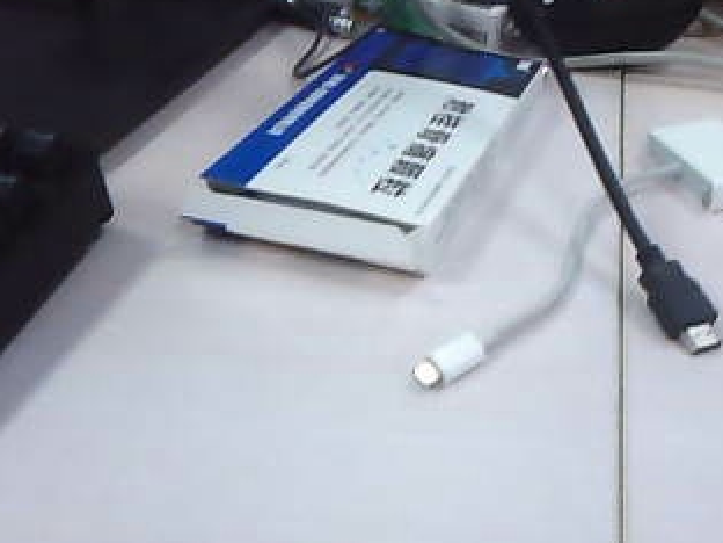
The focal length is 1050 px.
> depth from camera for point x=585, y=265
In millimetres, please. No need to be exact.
423
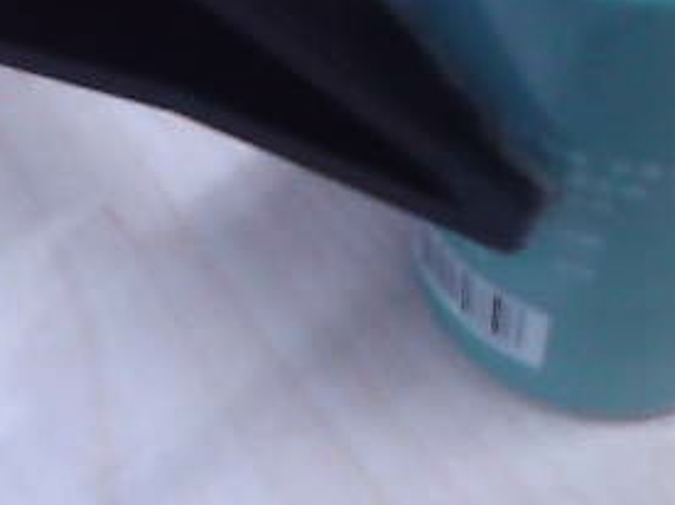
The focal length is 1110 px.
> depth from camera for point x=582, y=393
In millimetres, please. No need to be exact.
125
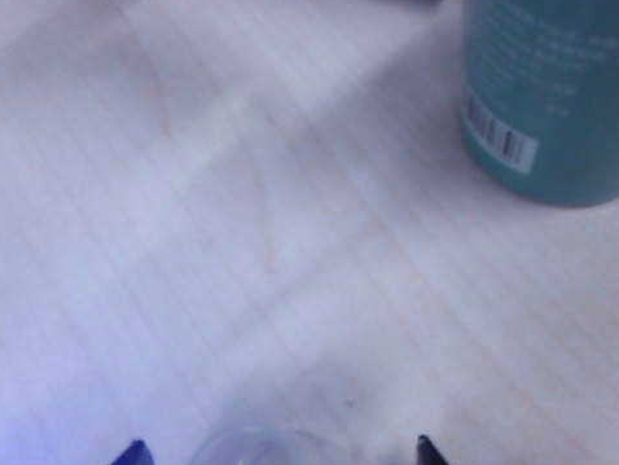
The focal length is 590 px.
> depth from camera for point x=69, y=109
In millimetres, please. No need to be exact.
165
